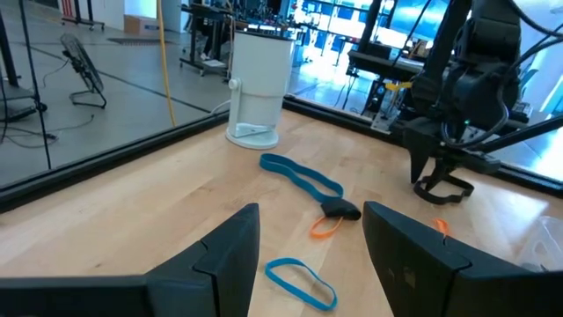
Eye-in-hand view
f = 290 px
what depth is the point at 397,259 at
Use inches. around 3.2 inches
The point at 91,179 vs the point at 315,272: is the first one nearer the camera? no
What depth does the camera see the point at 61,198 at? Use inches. around 12.6 inches
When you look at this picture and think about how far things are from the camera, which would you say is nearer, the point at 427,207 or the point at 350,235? the point at 350,235
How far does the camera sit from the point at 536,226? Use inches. around 18.9 inches
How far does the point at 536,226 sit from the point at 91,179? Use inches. around 27.2 inches
